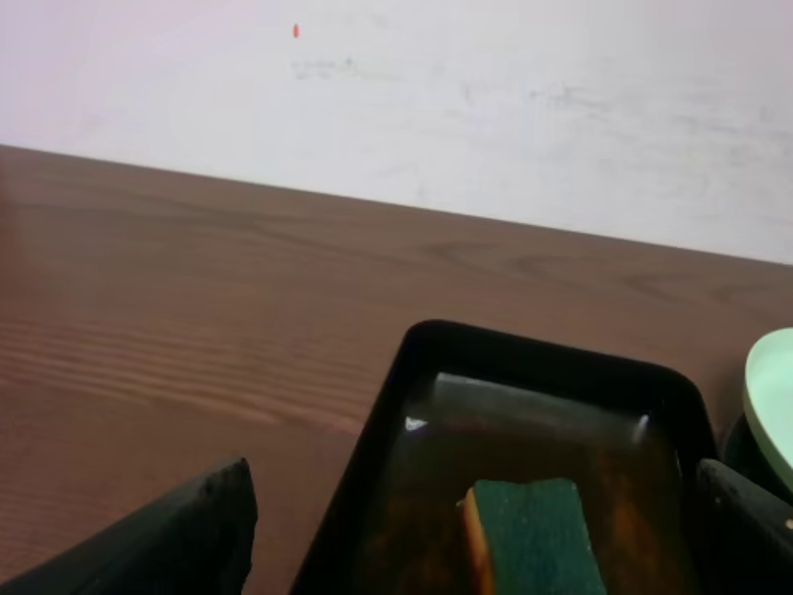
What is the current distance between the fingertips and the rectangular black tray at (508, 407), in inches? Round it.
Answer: 10
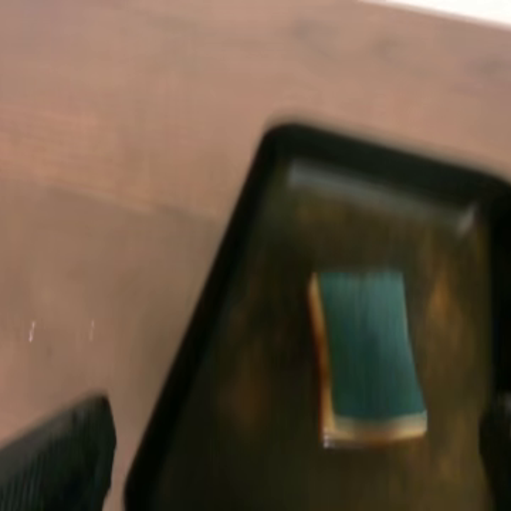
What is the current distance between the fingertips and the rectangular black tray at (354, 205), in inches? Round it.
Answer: 10
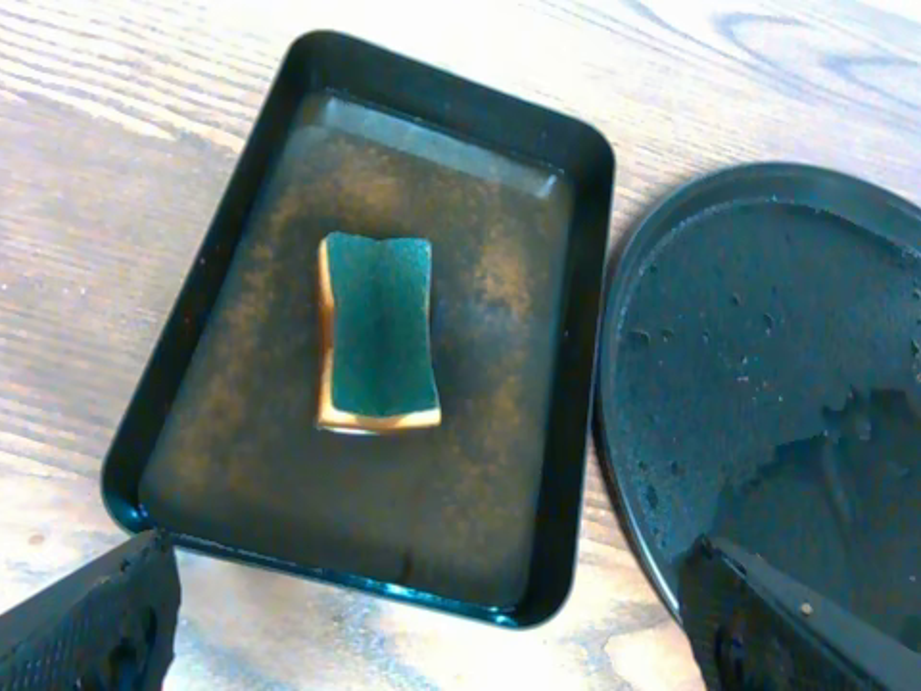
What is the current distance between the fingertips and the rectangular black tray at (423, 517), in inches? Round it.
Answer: 8
